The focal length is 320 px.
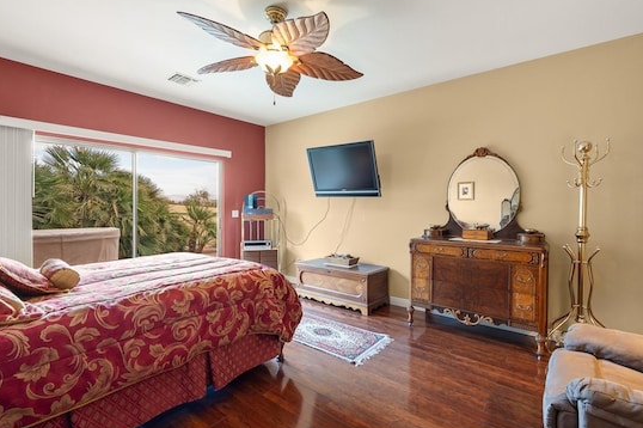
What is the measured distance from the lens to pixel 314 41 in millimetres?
2083

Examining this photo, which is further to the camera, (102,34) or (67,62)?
(67,62)

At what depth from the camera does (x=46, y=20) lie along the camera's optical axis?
2.55 m

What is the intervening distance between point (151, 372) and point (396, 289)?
2.93m

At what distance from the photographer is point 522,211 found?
121 inches

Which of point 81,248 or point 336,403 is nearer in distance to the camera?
point 336,403

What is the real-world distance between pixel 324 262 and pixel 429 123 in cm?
220

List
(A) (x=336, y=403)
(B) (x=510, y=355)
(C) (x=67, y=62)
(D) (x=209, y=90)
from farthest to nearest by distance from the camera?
(D) (x=209, y=90)
(C) (x=67, y=62)
(B) (x=510, y=355)
(A) (x=336, y=403)

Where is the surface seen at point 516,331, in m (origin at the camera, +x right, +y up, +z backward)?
(1.98, -1.19, -3.08)

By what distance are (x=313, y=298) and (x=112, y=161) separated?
9.74 ft

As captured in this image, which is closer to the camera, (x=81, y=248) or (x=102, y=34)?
(x=102, y=34)

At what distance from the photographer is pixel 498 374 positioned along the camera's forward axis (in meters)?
2.33

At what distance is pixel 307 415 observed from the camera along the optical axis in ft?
6.32

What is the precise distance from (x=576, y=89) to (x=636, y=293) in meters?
1.84

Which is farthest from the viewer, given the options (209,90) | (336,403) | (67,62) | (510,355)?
(209,90)

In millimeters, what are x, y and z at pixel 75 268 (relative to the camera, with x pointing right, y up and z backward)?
(-1886, -422, -2541)

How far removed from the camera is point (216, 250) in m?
4.93

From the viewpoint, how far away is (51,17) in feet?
8.20

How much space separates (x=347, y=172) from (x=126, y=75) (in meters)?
2.67

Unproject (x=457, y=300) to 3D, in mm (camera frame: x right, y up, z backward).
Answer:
(1340, -852, -3029)

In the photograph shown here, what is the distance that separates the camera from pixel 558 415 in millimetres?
1208

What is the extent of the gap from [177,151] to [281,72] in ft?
8.56

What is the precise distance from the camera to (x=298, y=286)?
4.38 metres
